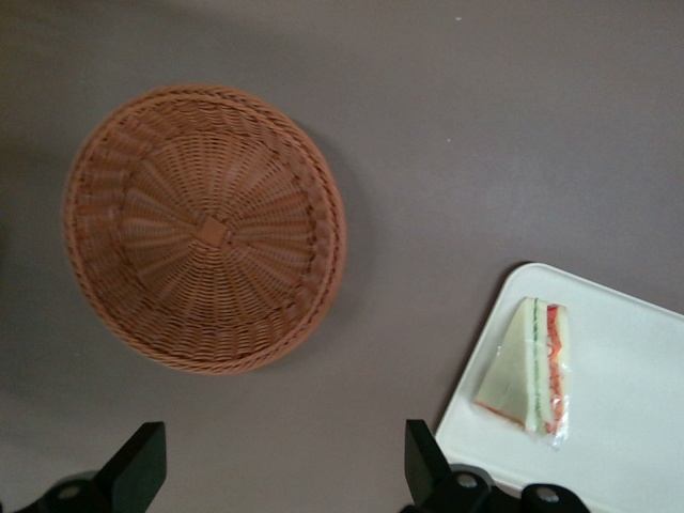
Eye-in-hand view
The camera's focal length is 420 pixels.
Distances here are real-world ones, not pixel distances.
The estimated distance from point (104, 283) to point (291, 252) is 8.1 in.
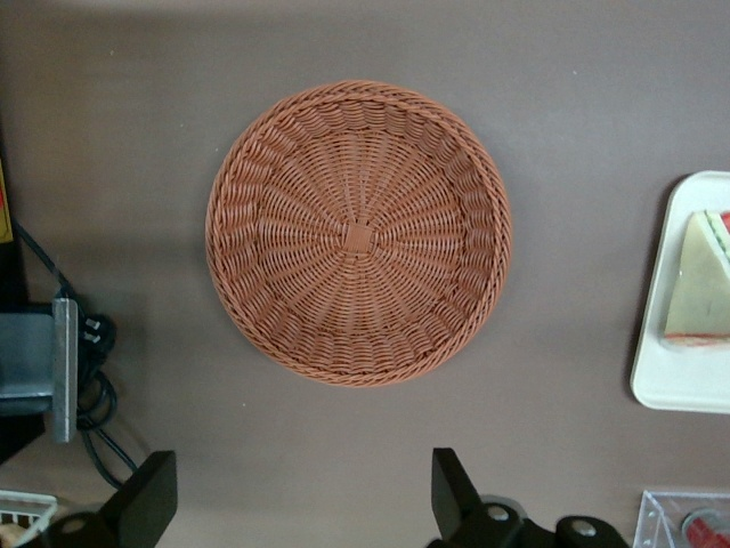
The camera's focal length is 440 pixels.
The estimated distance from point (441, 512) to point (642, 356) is 18.5 in.
